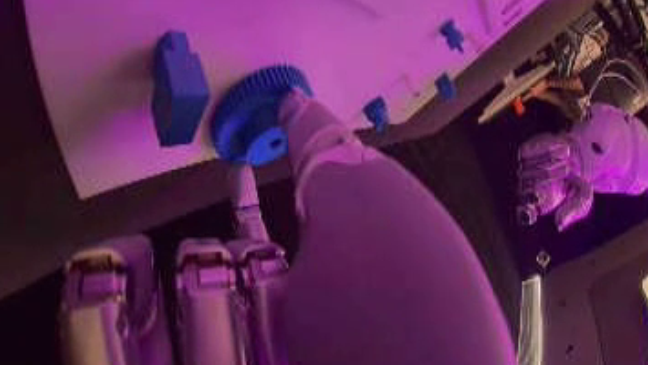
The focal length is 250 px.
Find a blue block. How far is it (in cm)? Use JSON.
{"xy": [181, 95], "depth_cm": 6.2}
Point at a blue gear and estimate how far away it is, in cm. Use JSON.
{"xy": [245, 128], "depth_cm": 11.8}
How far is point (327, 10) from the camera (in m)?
0.095
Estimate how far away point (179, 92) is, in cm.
6.1
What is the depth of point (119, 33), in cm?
5.4
